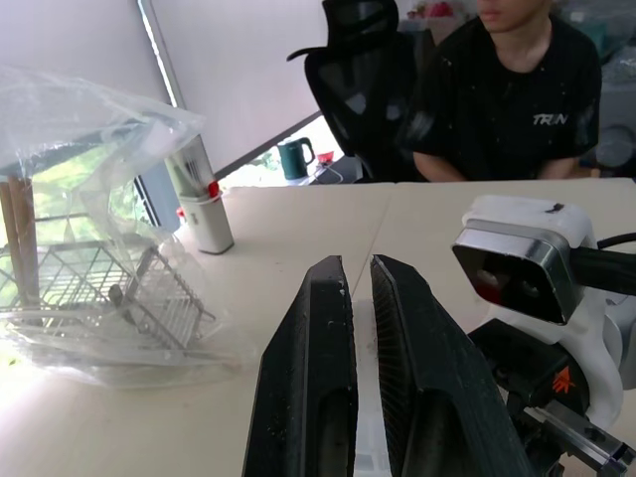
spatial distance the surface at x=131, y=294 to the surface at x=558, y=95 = 965 mm.
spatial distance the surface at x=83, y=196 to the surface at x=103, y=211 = 20 mm.
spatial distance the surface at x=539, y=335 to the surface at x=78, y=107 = 370 mm.
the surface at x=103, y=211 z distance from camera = 356 mm.
